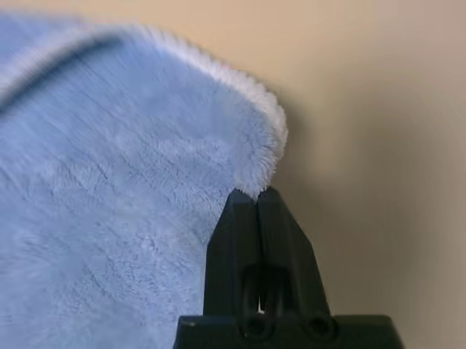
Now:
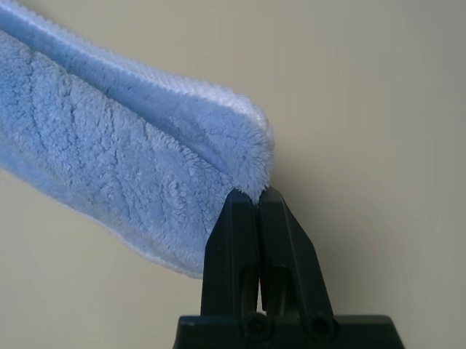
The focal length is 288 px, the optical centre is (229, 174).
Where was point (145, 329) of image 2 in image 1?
out of view
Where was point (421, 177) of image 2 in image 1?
out of view
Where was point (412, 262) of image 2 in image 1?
out of view
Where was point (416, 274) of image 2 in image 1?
out of view
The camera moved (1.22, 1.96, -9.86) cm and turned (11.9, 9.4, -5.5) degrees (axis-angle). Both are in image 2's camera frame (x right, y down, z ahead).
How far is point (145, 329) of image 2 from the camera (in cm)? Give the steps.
Match in image 1: out of view, so can't triangulate
Estimated depth ≈ 24.7 cm
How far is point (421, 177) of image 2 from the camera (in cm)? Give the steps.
Match in image 1: out of view, so can't triangulate
Estimated depth ≈ 24.0 cm
